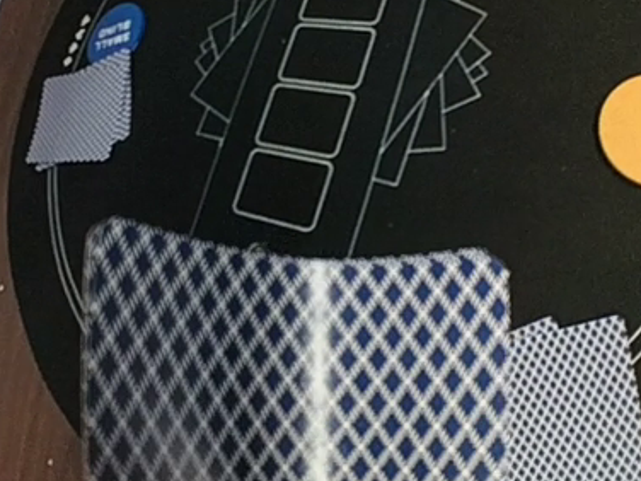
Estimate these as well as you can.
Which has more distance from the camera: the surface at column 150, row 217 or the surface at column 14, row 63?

The surface at column 14, row 63

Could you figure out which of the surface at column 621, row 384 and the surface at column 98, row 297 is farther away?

The surface at column 621, row 384

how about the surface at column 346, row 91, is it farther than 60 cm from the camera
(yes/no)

No

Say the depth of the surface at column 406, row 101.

25.2 cm

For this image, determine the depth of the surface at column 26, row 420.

31.3 cm

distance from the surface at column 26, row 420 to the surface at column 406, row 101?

28.9 cm

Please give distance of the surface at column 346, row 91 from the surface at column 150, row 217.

12.4 cm

